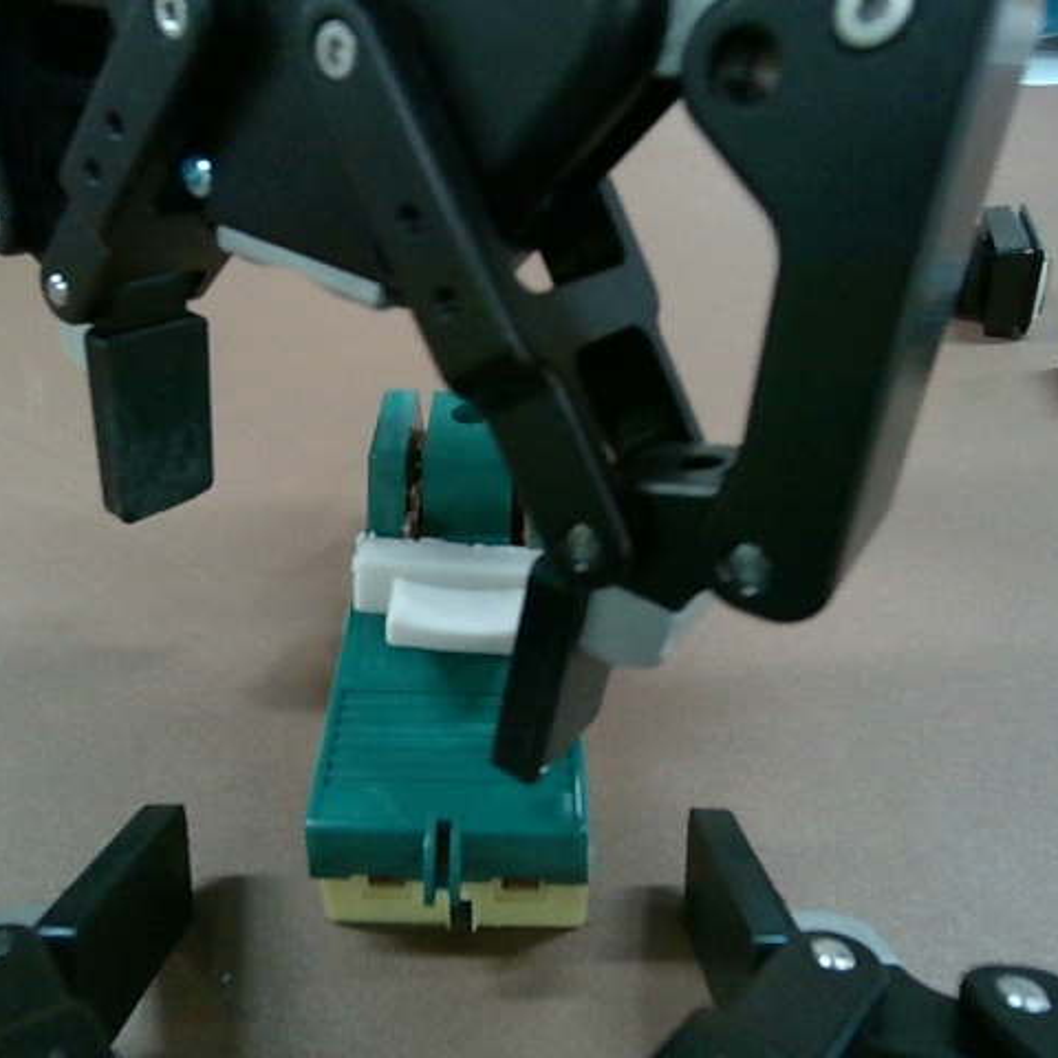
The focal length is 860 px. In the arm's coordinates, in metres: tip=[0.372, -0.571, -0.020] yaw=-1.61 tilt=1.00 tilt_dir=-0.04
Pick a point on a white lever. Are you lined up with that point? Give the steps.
White lever: pixel (448, 598)
Going straight down, the gripper lands at: (435, 861)
Offset right in the image ~ 0.004 m
Offset up in the image ~ 0.016 m
Image right, in the arm's axes = (cos(yaw), sin(yaw)) = (cos(-1.61), sin(-1.61)) = (-0.039, -0.999)
Image up, in the arm's axes = (-sin(yaw), cos(yaw)) = (0.999, -0.039)
Move = offset right * image right + offset up * image up = 0.004 * (-0.039, -0.999) + 0.016 * (0.999, -0.039) = (0.016, -0.005) m
Target = tip + move = (0.372, -0.571) + (0.016, -0.005) = (0.388, -0.576) m
Distance to move = sqrt(0.016**2 + (-0.005)**2) = 0.017 m
Lined up (within 0.02 m)? 0.017 < 0.02, so yes
